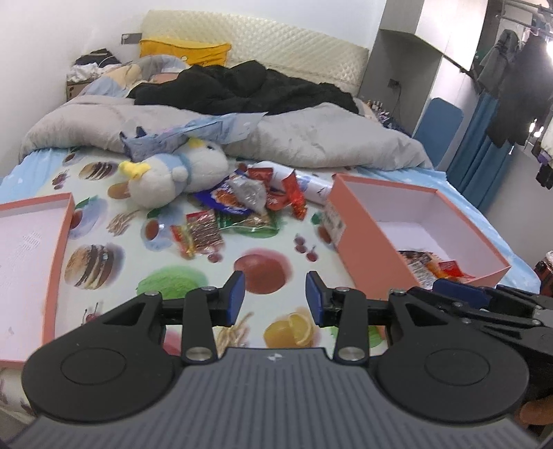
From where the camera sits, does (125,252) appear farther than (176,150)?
No

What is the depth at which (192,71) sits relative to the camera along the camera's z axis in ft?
2.428

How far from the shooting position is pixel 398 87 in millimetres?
1972

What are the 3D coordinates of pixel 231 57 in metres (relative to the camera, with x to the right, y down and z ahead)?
(-0.329, -1.169, 1.632)

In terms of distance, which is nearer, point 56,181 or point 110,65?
point 56,181

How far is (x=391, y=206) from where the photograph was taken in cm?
59.5

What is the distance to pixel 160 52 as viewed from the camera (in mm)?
1386

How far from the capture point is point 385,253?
14.03 inches

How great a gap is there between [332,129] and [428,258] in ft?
1.890

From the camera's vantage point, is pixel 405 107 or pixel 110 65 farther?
pixel 405 107

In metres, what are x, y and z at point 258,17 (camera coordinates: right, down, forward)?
(-0.136, -1.476, 1.502)

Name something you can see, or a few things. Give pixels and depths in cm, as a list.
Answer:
- torn blue paper bag [193,133]: 48.6 cm
- white-and-blue plush duck [179,173]: 44.1 cm
- rumpled grey duvet [311,137]: 78.2 cm
- pink box [366,221]: 40.6 cm

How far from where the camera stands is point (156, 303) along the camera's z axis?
84 millimetres

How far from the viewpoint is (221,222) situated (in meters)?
0.478

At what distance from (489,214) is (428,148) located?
1.036 metres

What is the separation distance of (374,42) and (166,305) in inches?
96.85

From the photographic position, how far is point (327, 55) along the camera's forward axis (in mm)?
1757

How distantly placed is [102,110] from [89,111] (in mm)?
45
